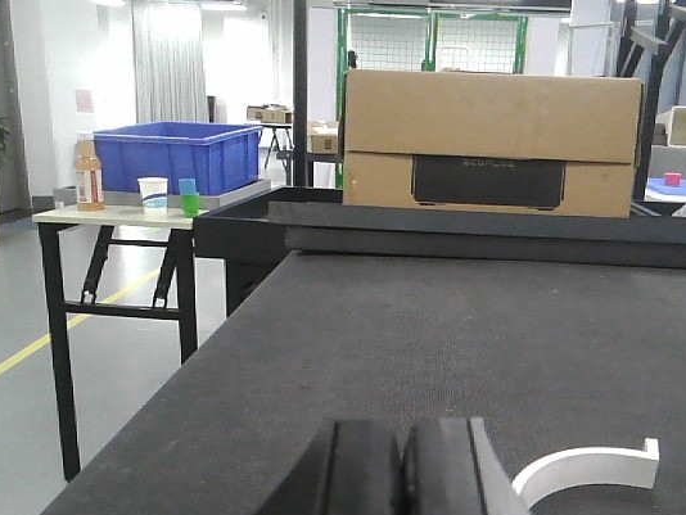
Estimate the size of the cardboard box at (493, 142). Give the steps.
Real size ≈ 45.9 cm
Edges: (344, 137), (635, 148)
Apparent size = √((635 − 344)² + (148 − 137)²) = 291 px
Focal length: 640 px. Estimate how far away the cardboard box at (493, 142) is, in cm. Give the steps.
Depth = focal length × real size ÷ apparent size = 640 × 45.9 ÷ 291 = 100.9 cm
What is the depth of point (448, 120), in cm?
100.4
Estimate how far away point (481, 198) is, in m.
1.03
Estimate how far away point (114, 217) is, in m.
1.49
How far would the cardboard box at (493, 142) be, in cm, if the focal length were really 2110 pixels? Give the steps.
Depth = focal length × real size ÷ apparent size = 2110 × 45.9 ÷ 291 = 332.8 cm
